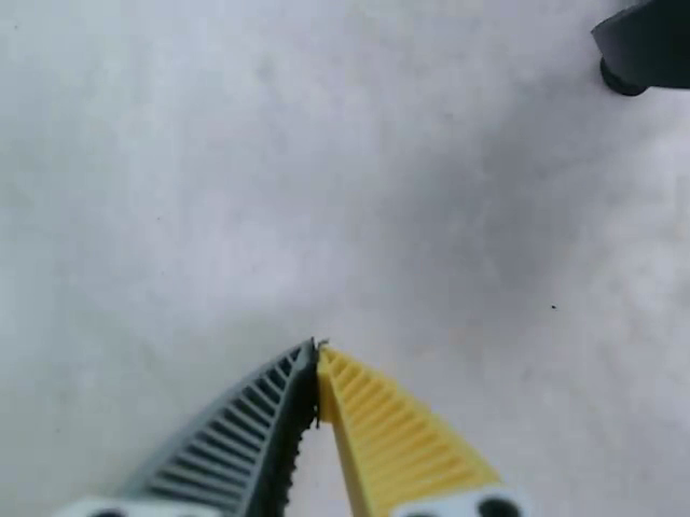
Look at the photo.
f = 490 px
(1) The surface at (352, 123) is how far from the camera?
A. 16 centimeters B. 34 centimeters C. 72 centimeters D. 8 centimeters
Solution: A
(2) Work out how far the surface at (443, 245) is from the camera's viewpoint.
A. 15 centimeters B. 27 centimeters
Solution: A
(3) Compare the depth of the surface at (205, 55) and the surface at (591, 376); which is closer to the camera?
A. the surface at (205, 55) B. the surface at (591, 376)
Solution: B
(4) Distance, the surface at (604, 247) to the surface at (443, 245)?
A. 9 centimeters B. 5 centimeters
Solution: B
